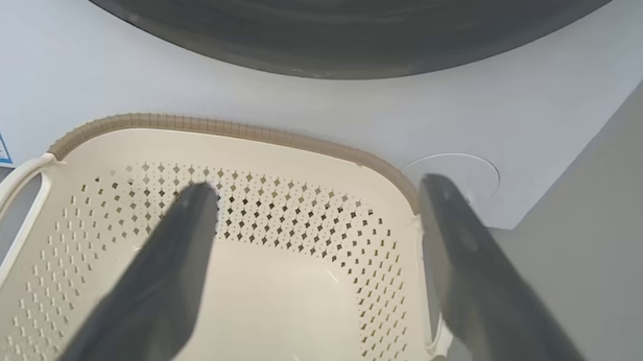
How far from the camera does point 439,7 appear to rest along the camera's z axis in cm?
27.9

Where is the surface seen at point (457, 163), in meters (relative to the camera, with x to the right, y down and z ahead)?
(0.120, -0.014, 0.451)

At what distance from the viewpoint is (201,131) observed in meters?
0.396

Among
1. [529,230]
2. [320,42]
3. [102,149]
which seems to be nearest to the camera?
[320,42]

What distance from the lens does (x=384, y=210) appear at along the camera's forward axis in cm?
42.0

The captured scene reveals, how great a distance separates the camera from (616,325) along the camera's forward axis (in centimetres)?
52.0

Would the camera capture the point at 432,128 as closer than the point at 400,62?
No

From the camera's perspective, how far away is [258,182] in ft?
1.421

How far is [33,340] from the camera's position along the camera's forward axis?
34.7 cm

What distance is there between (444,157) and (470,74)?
0.095 m

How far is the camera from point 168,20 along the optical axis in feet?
0.954

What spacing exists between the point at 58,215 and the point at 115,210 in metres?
0.065

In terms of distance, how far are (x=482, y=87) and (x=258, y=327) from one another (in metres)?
0.270

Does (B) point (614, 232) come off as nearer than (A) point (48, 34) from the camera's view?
No

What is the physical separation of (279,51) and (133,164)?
17.3 centimetres

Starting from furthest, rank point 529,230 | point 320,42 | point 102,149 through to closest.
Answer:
point 529,230 → point 102,149 → point 320,42

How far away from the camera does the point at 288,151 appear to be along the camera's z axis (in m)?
0.409

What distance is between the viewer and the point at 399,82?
37.6cm

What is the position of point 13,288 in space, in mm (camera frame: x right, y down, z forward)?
(-186, 65, 321)

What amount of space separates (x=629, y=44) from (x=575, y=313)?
0.937 feet

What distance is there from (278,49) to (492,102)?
0.602 ft

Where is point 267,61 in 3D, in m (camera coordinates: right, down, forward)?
(-0.034, -0.074, 0.312)

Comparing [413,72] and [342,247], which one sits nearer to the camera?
[413,72]
